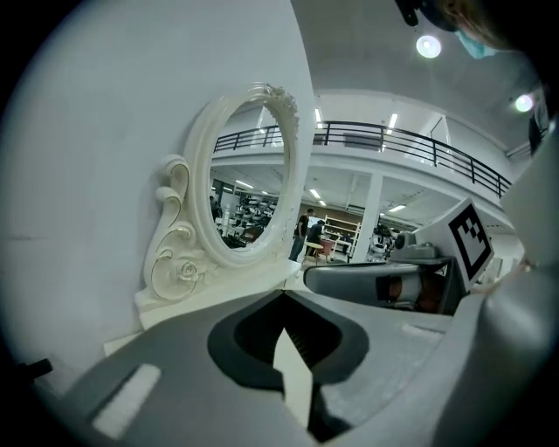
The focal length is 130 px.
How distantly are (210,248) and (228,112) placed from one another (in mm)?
341

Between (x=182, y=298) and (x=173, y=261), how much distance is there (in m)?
0.106

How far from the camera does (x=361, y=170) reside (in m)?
2.286

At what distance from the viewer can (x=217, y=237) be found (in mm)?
324

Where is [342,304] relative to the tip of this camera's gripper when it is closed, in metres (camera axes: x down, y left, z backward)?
(0.000, -0.033, 0.035)

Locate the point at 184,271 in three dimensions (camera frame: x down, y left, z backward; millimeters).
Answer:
(107, 214, -247)

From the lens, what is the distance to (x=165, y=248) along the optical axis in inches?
8.47

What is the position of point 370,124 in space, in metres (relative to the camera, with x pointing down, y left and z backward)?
(-2.237, -2.005, -2.182)

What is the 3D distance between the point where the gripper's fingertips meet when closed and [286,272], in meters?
0.535

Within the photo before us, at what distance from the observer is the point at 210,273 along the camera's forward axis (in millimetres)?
337

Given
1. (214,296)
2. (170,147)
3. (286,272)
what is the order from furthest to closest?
1. (286,272)
2. (214,296)
3. (170,147)

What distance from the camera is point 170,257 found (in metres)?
0.228

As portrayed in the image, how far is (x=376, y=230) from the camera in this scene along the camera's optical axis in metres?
2.234

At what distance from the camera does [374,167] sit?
2171 mm

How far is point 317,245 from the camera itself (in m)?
3.732

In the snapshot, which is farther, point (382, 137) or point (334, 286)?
point (382, 137)

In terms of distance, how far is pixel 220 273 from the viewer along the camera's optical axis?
0.374 metres

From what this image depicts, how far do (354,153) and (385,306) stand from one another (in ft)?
9.857

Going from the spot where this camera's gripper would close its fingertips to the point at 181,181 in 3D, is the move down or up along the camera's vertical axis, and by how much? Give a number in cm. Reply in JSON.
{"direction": "up", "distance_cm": 13.7}

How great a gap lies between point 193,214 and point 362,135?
11.604ft

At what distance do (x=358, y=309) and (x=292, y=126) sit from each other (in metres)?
0.659

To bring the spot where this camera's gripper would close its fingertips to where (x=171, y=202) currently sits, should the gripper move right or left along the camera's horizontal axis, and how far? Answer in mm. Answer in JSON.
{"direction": "left", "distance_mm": 216}

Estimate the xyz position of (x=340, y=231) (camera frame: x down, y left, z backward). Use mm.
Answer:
(279, -2207, -4662)

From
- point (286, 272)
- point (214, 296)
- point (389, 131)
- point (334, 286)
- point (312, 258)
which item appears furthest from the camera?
point (312, 258)

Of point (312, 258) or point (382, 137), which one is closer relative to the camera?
point (382, 137)

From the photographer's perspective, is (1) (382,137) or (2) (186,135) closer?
(2) (186,135)

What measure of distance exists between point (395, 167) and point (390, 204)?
201.7 cm
